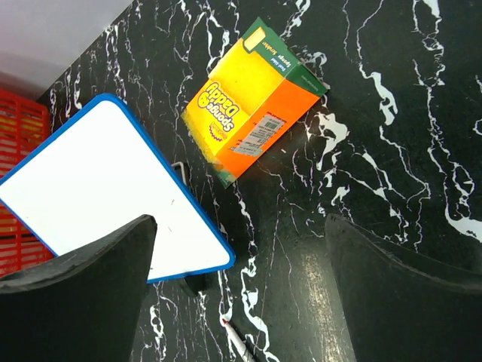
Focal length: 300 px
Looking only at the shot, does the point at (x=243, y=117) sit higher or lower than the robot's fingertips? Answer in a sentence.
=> The point at (x=243, y=117) is higher in the shot.
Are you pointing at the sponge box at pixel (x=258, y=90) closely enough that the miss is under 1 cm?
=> No.
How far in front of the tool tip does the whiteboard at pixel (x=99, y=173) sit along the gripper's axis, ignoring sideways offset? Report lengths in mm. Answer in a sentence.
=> Projected onto the approach axis, the distance from the fingertips to the whiteboard at pixel (x=99, y=173) comes to 123 mm.
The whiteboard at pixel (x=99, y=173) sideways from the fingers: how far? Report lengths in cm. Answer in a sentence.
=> Taken left-right from the claw, the whiteboard at pixel (x=99, y=173) is located 14.7 cm to the left.
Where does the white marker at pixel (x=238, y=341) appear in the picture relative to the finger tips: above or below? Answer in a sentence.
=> The white marker at pixel (x=238, y=341) appears below the finger tips in the picture.
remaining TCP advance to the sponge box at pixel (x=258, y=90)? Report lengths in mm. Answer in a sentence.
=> The approach-axis offset between the TCP and the sponge box at pixel (x=258, y=90) is 150 mm.
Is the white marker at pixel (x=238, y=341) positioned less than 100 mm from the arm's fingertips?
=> No.
